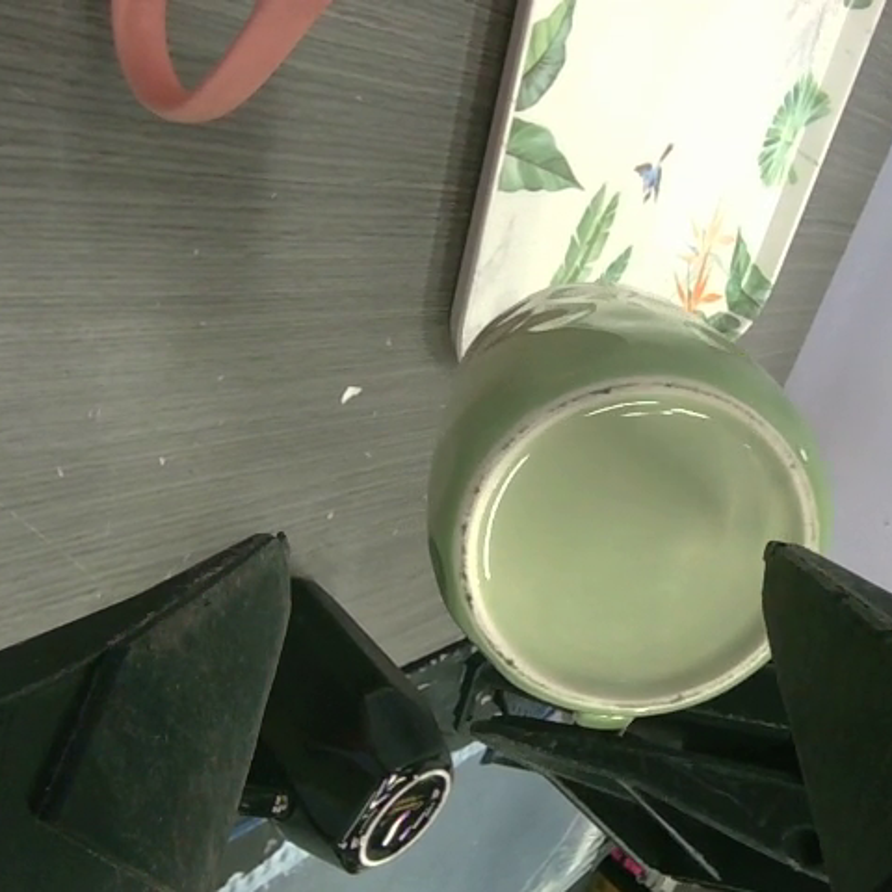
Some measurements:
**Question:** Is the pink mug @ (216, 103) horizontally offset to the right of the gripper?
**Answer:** no

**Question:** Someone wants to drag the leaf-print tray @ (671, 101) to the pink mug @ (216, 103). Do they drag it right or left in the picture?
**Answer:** left

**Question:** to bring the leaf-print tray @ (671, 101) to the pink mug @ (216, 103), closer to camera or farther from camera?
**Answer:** closer

